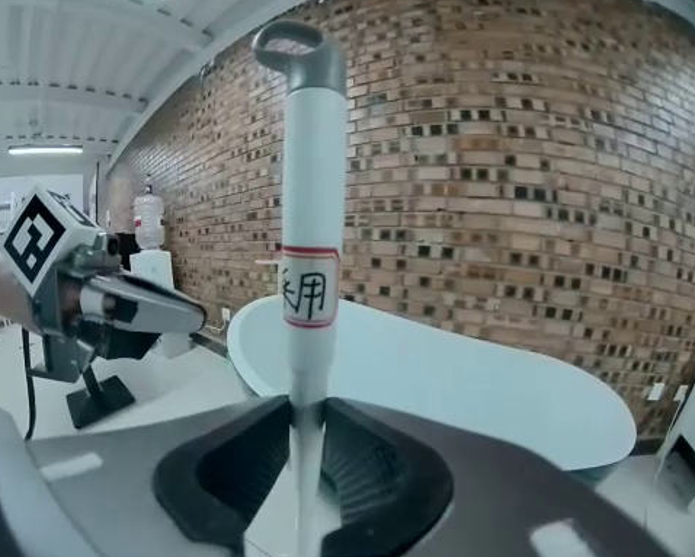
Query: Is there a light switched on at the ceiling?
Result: Yes, a light on the ceiling at the left is on.
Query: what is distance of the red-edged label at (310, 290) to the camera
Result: ~8.9 cm
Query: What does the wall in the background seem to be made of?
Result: The wall seems to be made of bricks.
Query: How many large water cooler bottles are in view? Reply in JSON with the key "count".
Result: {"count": 1}
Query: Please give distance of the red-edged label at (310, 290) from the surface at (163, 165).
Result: ~248.3 cm
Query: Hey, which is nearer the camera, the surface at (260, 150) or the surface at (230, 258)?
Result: The surface at (260, 150)
